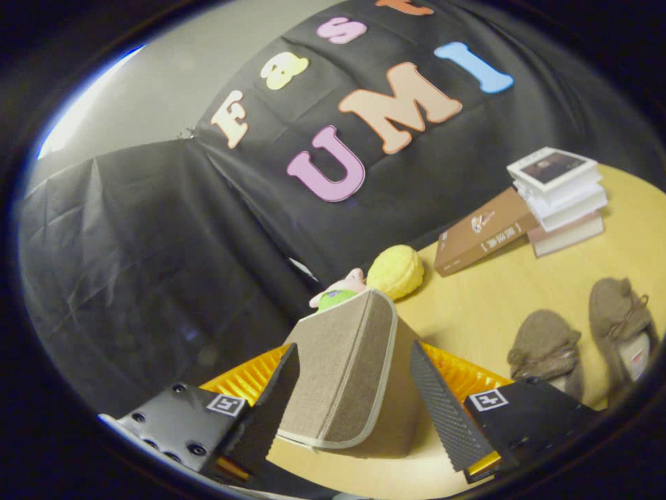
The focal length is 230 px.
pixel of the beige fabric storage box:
(341, 375)
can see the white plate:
No.
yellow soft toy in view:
Yes.
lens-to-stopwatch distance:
Not found.
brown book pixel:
(483, 232)
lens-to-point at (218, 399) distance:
2.5 in.
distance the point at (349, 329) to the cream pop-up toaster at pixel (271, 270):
No cream pop-up toaster in view.
